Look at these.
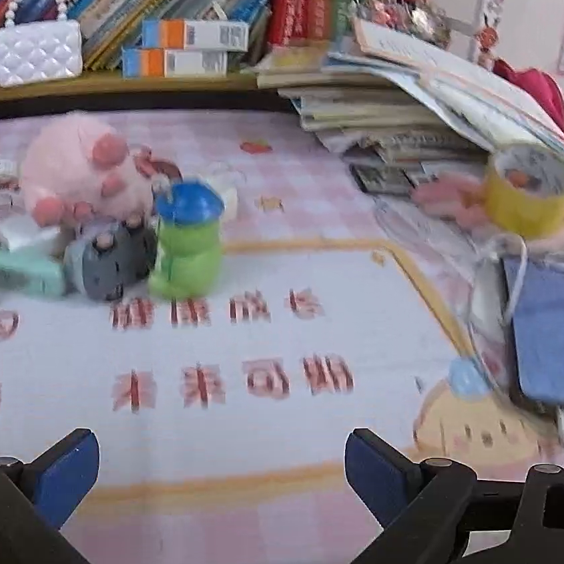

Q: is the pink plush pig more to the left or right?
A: left
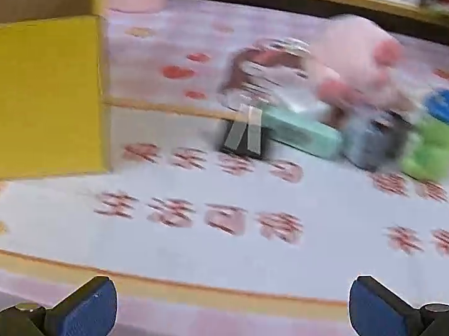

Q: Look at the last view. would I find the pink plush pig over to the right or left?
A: right
